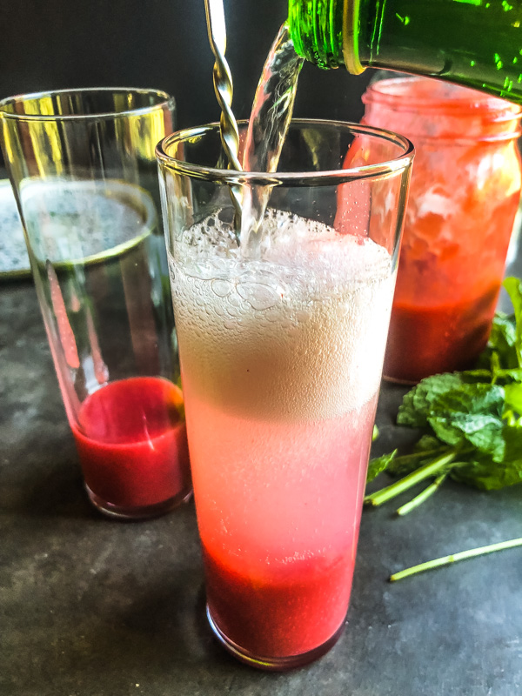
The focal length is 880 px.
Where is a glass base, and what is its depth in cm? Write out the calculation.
Pixel: (269, 659)
Endpoints: (220, 642), (323, 654)
Apparent size = sqrt((323 - 220)^2 + (654 - 642)^2) = 104 px
Real size: about 3.4 cm
Distance = focal length * real size / apparent size = 880 * 3.4 / 104 = 28.8 cm
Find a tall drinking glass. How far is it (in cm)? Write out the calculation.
Pixel: (283, 369)
Endpoints: (270, 665), (296, 121)
Apparent size = sqrt((296 - 270)^2 + (665 - 121)^2) = 545 px
Real size: about 15.8 cm
Distance = focal length * real size / apparent size = 880 * 15.8 / 545 = 25.5 cm
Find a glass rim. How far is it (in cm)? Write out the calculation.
Pixel: (290, 176)
Endpoints: (157, 158), (413, 155)
Apparent size = sqrt((413 - 157)^2 + (158 - 155)^2) = 256 px
Real size: about 6.8 cm
Distance = focal length * real size / apparent size = 880 * 6.8 / 256 = 23.4 cm
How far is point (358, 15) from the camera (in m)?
0.250
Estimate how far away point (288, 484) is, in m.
0.260
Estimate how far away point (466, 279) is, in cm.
41.6
